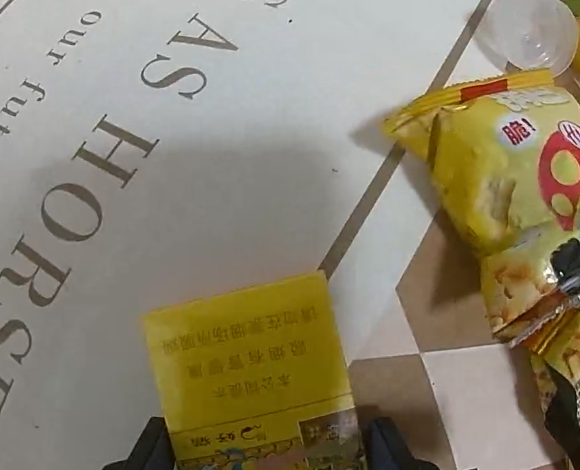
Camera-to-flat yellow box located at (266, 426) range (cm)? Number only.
9
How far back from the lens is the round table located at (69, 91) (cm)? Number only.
12
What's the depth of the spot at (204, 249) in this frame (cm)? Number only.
10
